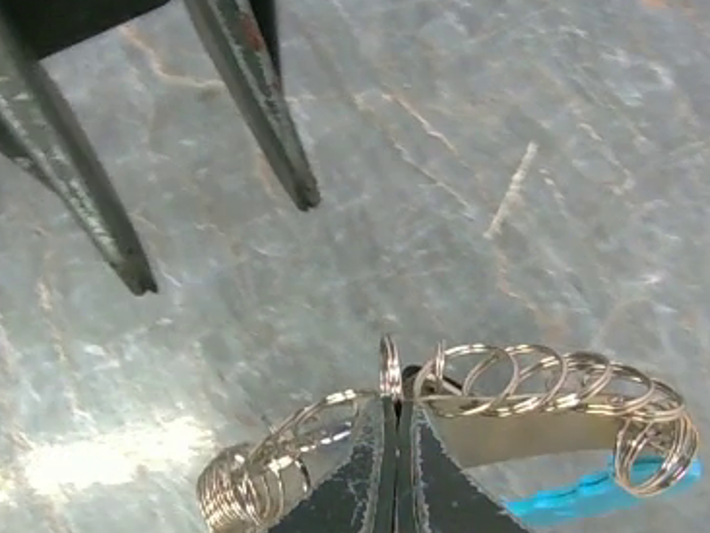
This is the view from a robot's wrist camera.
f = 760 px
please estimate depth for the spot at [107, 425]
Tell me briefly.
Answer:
The depth of the spot at [107, 425] is 35.5 cm.
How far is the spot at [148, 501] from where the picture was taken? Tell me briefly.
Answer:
The z-distance from the camera to the spot at [148, 501] is 34.1 cm.
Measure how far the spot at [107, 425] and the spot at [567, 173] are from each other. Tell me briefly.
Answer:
The distance of the spot at [107, 425] from the spot at [567, 173] is about 27.0 cm.
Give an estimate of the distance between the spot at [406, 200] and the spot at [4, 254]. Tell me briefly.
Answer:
Measured in 3D, the distance from the spot at [406, 200] to the spot at [4, 254] is 20.5 cm.
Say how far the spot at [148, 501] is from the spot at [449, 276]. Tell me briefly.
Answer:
The spot at [148, 501] and the spot at [449, 276] sit about 18.0 cm from each other.
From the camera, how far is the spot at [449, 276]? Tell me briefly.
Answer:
The spot at [449, 276] appears at a camera distance of 38.8 cm.
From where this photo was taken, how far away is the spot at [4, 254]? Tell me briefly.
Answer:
Relative to the camera, the spot at [4, 254] sits at a depth of 39.3 cm.
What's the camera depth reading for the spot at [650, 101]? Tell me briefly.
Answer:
Along the camera's viewing axis, the spot at [650, 101] is 43.6 cm out.
